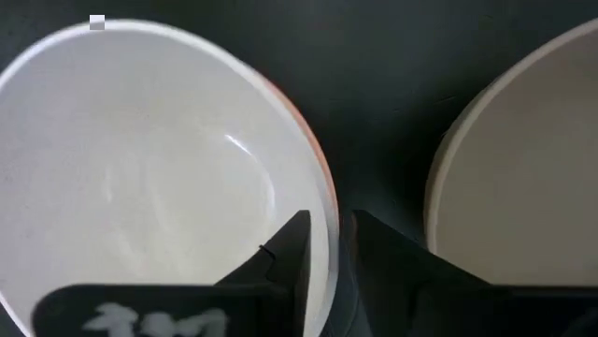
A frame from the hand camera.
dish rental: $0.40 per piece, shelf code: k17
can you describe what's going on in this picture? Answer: two round, bowl-like dishes are seen from above, both cut off by the edges of the frame. the left one is whitish and shiny inside with some orange on its outer side, and the right one is a duller beige-grey. a black two-fingered gripper reaches in from the bottom, by the rim of the left dish.
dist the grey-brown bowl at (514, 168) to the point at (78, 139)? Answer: 23.8cm
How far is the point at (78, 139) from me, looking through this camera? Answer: 15.8cm
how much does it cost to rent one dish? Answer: $0.40 per piece
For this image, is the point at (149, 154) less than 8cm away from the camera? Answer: no
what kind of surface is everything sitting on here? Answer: a dark, nearly black surface
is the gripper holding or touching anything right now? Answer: its fingers are on either side of the left dish's rim, but it's not clear if they're actually gripping it.
